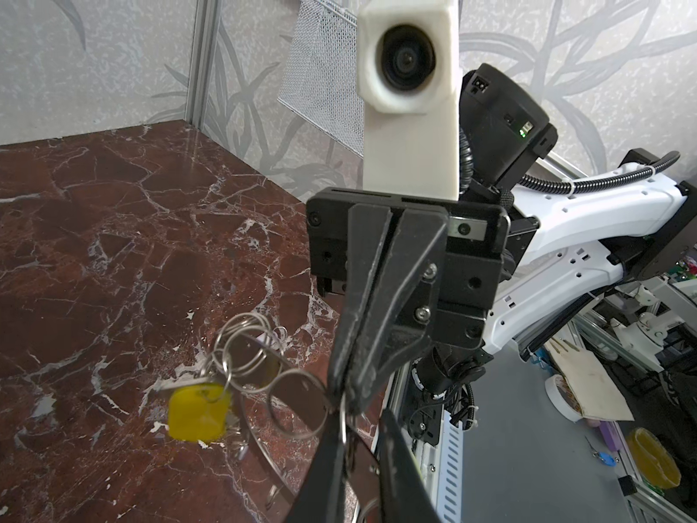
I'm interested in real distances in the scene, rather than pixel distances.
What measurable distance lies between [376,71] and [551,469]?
687mm

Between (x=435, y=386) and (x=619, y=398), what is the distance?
532 millimetres

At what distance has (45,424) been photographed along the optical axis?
0.29 metres

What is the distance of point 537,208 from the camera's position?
271mm

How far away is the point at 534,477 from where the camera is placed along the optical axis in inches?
19.25

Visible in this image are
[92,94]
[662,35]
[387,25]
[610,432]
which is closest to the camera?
[387,25]

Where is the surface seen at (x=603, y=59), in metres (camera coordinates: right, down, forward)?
(0.445, -0.329, 0.487)

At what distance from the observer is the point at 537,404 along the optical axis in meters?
0.62

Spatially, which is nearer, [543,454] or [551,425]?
[543,454]

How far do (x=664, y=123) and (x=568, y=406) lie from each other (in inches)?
21.73

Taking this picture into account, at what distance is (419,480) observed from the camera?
0.07 m

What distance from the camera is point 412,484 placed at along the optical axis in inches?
2.54

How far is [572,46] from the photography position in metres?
0.49

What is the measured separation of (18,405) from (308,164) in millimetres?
632

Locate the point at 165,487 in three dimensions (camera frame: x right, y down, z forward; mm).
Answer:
(-180, 207, 299)

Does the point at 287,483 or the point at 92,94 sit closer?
the point at 287,483

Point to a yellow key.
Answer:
(198, 412)

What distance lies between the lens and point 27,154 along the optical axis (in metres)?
0.49
